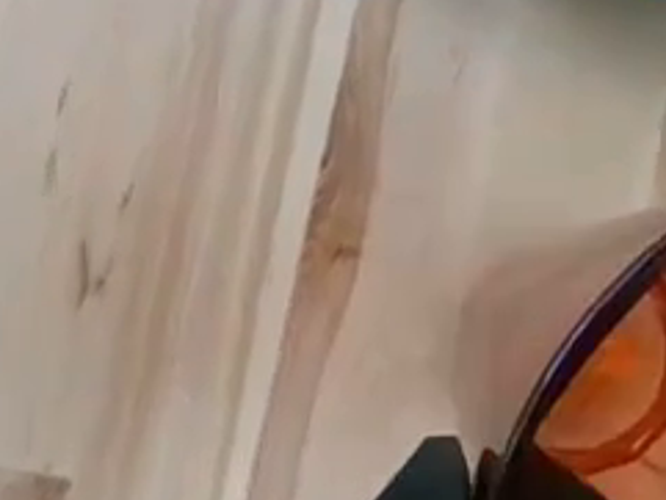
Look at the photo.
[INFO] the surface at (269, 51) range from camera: 23.1 cm.
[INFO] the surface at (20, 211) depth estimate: 21.9 cm.
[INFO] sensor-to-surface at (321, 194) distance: 23.5 cm.
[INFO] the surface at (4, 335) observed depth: 21.8 cm.
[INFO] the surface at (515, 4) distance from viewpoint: 24.5 cm.
